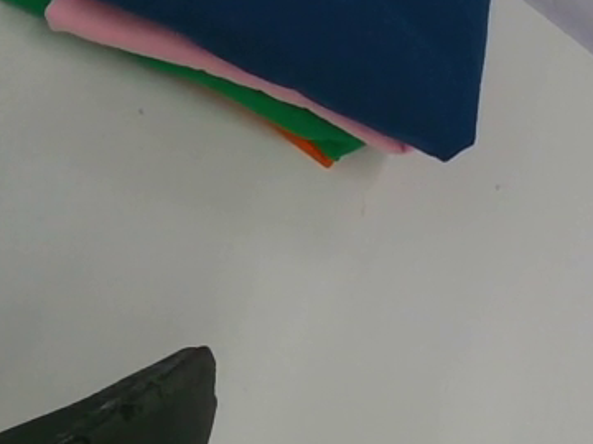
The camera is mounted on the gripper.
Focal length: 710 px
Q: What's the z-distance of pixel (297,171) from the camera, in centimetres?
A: about 43.8 cm
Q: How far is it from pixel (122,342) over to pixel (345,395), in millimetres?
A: about 116 mm
